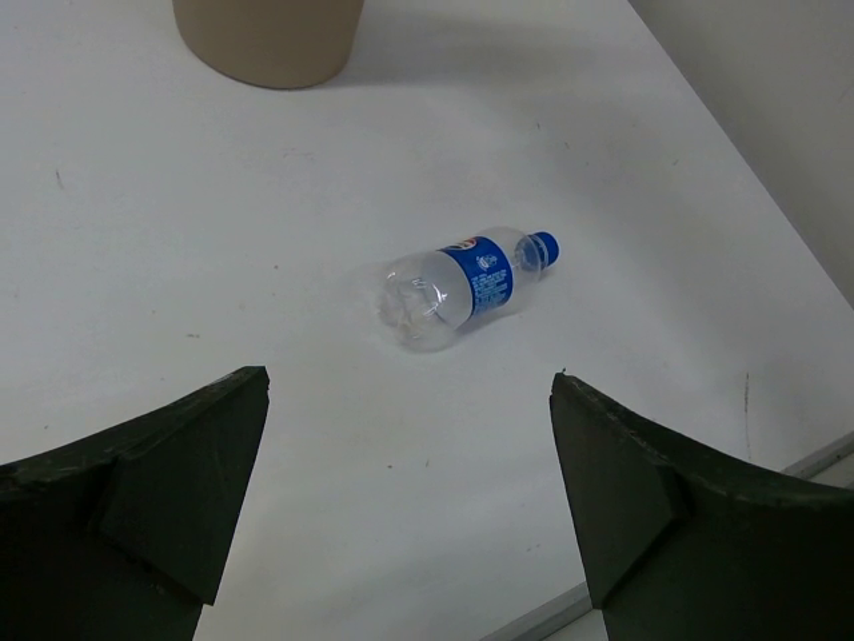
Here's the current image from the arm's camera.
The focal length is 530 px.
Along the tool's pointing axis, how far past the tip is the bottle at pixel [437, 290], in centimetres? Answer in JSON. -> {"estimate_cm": 16.6}
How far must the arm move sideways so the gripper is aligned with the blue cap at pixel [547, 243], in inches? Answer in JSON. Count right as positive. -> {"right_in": 4.1}
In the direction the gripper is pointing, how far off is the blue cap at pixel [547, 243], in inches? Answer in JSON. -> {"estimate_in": 9.7}
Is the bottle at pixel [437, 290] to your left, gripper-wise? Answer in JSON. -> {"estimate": false}
